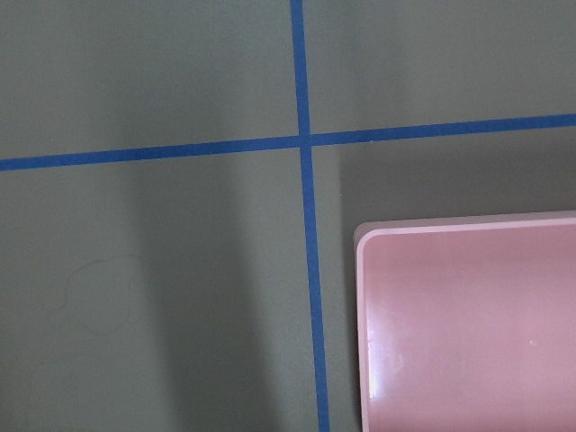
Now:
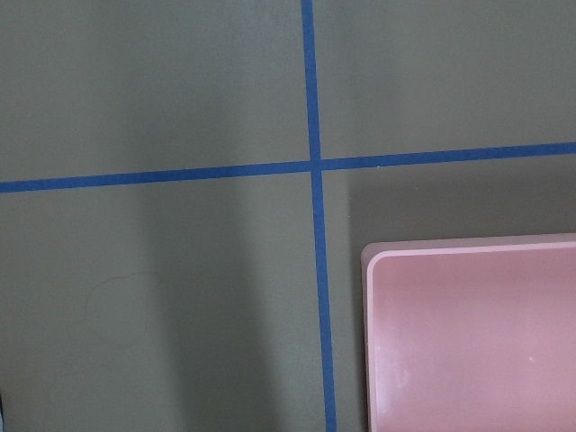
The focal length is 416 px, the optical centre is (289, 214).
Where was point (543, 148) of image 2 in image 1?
[546, 120]
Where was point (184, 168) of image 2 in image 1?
[166, 145]
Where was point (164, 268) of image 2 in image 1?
[148, 250]
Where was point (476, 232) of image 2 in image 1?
[475, 210]
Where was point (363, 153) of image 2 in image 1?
[355, 127]
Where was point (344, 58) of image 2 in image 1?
[334, 25]
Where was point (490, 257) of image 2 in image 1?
[490, 237]
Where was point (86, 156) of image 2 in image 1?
[65, 133]
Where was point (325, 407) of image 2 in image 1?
[317, 393]
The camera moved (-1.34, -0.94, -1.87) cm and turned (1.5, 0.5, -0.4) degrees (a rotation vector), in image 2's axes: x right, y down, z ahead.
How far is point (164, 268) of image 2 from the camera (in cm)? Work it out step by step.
Match in image 1: (148, 250)
Lens distortion: small
Corrected for the turn = (148, 250) rotated by (-1.5, -0.5, 0.4) degrees = (143, 260)
Shift in x = 143 - 164 = -21 px
Pixels from centre = 143 - 289 = -146 px
Depth = (focal length × move right - pixels from centre × move ahead) / shift = (416 × (-1.34) - (-146) × (-1.87)) / (-21) = (-557.44 - 273.02) / (-21) = -830.46 / (-21) = 39.5 cm
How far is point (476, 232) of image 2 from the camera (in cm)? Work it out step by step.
Match in image 1: (475, 210)
Lens distortion: small
Corrected for the turn = (475, 210) rotated by (-1.5, -0.5, 0.4) degrees = (471, 222)
Shift in y = 222 - 232 = -10 px
Pixels from centre = 222 - 214 = 8 px
Depth = (focal length × move down - pixels from centre × move ahead) / shift = (416 × (-0.94) - 8 × (-1.87)) / (-10) = (-391.04 - (-14.96)) / (-10) = -376.08 / (-10) = 37.6 cm
